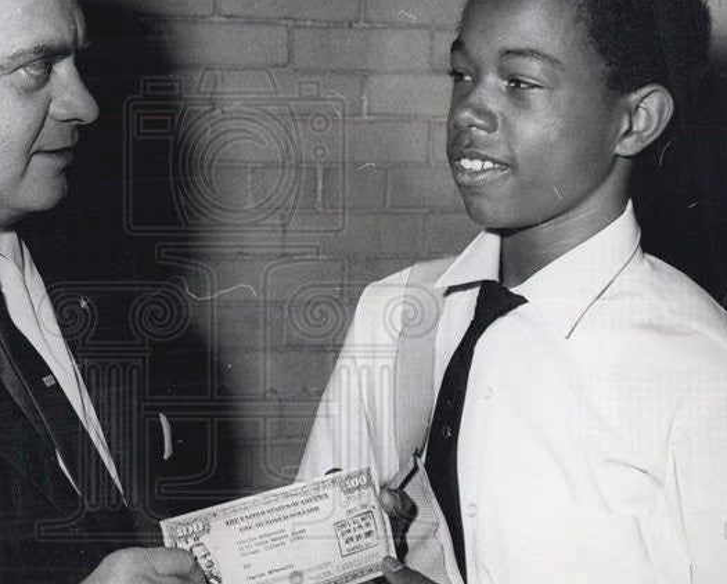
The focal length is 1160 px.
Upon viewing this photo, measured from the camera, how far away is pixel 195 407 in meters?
2.16

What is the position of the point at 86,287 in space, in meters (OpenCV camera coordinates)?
(-0.52, -0.01, 2.14)

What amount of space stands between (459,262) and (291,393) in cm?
40

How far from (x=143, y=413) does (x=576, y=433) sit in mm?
802

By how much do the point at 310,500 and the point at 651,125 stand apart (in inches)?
36.8

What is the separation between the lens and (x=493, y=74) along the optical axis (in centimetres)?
217

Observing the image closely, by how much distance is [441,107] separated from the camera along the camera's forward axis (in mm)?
2198

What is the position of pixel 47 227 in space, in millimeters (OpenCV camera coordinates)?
(-588, -121, 2121)

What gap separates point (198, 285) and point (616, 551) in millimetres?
907

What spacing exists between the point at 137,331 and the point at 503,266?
2.28ft

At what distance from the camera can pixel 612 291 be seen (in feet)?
7.25

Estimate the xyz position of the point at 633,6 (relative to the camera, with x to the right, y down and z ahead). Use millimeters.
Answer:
(491, -524, 2209)

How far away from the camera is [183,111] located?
7.10ft

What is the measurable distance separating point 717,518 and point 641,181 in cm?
63

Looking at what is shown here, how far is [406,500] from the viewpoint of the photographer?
2.18 m

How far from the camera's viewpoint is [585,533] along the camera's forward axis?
2161mm

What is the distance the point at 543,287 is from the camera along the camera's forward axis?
220 centimetres

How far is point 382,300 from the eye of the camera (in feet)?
7.25
